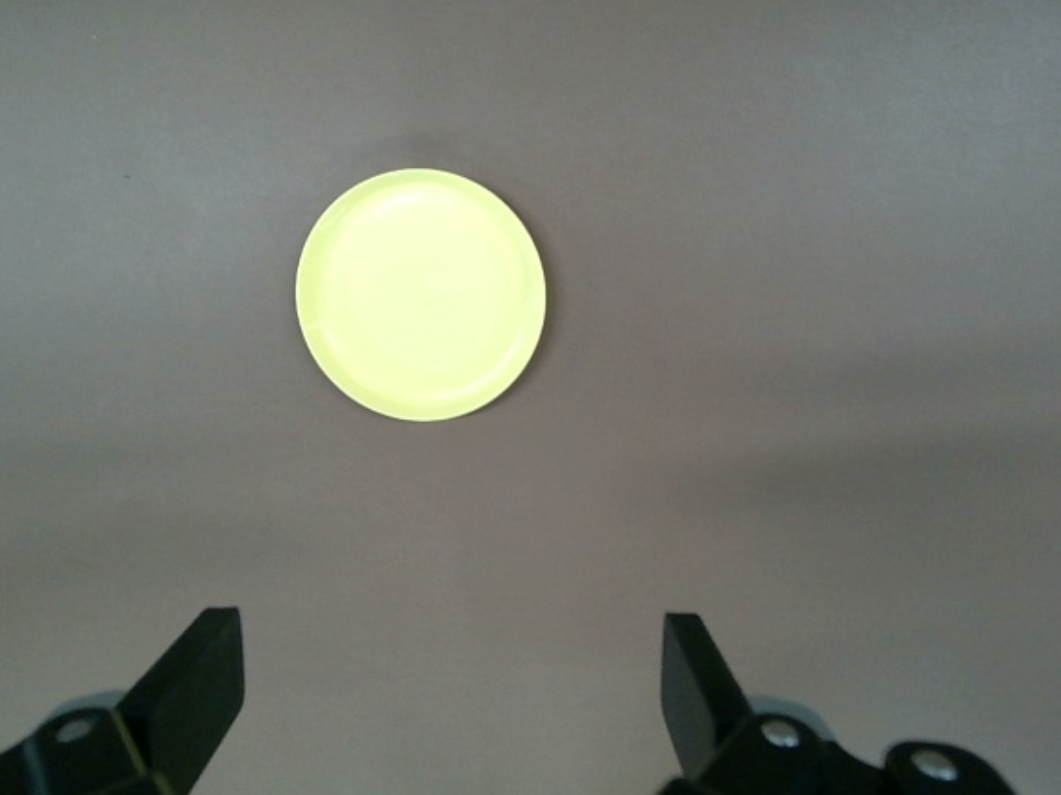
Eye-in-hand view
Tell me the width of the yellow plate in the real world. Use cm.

18.5 cm

